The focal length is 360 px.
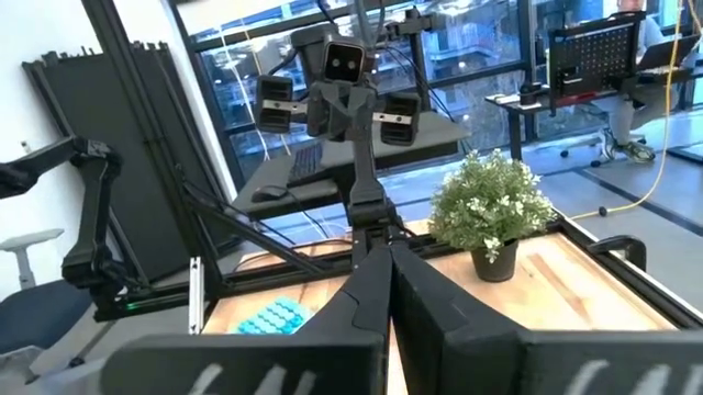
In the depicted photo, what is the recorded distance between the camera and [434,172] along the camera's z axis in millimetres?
3622

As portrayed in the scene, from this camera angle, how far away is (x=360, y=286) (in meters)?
0.075

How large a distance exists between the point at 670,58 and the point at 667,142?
126.1 centimetres

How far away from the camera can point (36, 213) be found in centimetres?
215.1

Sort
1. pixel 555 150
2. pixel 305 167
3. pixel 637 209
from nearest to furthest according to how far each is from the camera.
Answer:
pixel 305 167
pixel 637 209
pixel 555 150

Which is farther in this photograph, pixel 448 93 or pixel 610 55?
pixel 448 93

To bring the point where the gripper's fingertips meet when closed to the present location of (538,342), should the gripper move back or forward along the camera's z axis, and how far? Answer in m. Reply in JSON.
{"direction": "back", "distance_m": 0.075}

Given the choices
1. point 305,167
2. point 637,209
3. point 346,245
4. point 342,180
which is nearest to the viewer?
point 346,245

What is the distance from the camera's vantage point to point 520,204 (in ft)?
1.697

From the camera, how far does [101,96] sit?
269.3 centimetres

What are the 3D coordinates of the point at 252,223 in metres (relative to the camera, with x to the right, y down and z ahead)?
(-0.225, 0.054, 0.746)

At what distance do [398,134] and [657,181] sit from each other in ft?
9.718

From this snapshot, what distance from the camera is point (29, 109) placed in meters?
2.397

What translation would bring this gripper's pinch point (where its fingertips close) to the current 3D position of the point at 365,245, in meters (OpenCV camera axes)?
(0.002, 0.078, 0.613)

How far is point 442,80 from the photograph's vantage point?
11.630 feet

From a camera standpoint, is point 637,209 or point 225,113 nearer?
point 637,209

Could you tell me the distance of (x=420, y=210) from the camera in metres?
2.889

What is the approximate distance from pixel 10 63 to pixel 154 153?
274.1 cm

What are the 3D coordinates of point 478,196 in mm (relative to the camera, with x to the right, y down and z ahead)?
(182, -1, 541)

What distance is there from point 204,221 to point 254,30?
3.233m

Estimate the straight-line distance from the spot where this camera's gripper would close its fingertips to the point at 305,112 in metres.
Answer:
0.330

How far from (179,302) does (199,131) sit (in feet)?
9.470

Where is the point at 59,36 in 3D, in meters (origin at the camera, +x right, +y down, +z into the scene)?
(-2.346, -1.262, 2.754)

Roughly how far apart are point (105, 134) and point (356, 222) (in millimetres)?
2748

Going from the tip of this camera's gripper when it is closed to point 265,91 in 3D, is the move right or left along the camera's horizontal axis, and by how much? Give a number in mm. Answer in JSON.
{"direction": "left", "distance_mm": 114}

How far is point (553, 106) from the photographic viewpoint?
2.154 metres

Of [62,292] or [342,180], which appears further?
[62,292]
